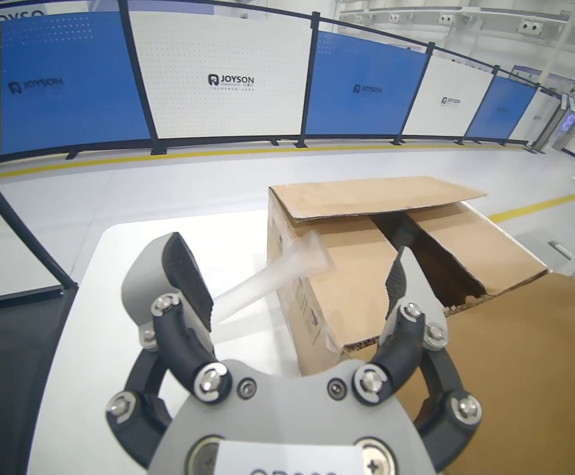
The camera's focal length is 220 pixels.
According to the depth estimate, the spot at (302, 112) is 2.27 m from the camera.
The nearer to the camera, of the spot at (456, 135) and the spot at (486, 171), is the spot at (486, 171).
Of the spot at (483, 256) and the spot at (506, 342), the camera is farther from the spot at (483, 256).
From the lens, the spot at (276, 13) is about 1.66 m away.
